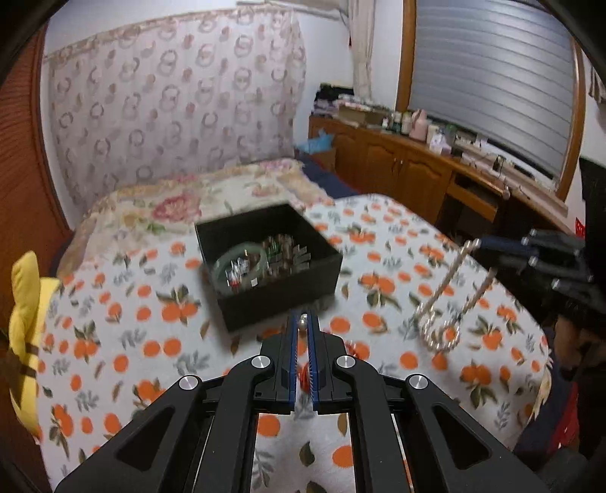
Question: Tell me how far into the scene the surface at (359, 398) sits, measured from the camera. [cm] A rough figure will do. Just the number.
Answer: 6

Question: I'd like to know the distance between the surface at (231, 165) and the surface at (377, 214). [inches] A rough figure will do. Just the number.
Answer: 75

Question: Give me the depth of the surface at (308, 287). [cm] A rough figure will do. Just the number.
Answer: 23

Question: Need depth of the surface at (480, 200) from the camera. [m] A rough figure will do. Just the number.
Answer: 0.96

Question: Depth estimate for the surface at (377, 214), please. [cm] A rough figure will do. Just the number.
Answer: 42

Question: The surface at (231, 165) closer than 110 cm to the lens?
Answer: no

